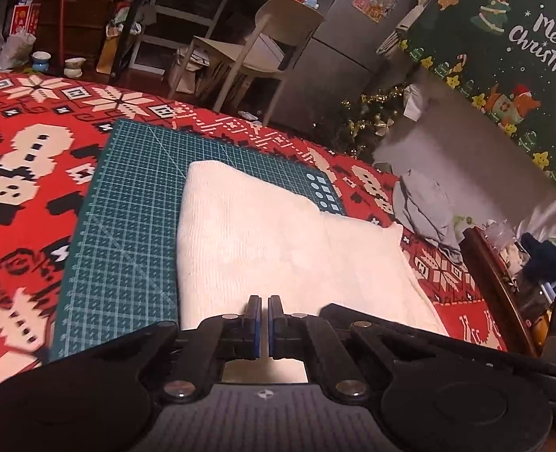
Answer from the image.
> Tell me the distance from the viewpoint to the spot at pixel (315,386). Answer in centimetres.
About 6.1 centimetres from the camera.
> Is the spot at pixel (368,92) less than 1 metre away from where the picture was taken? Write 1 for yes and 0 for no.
0
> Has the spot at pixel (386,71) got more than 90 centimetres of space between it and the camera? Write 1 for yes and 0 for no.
1
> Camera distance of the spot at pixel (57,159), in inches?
Depth: 8.4 inches.
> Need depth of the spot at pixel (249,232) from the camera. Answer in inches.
8.8 inches.
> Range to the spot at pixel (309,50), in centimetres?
147.0 centimetres or so.
